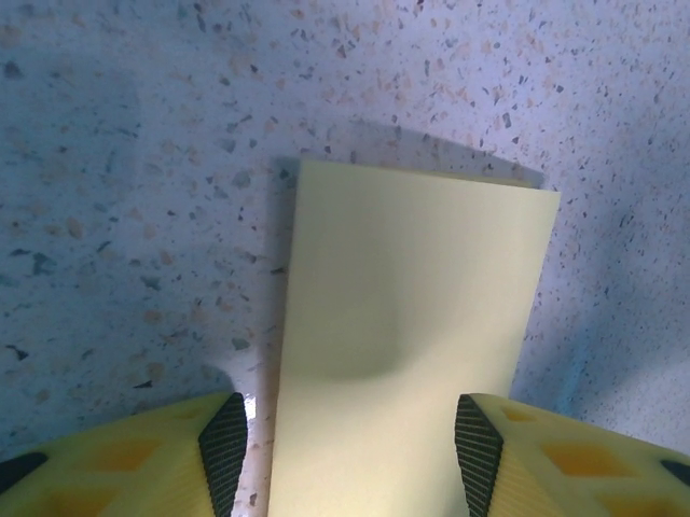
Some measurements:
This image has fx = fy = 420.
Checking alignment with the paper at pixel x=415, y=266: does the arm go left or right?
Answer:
Right, judging by the image.
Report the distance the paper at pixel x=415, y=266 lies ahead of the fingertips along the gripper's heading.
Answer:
31 millimeters more.
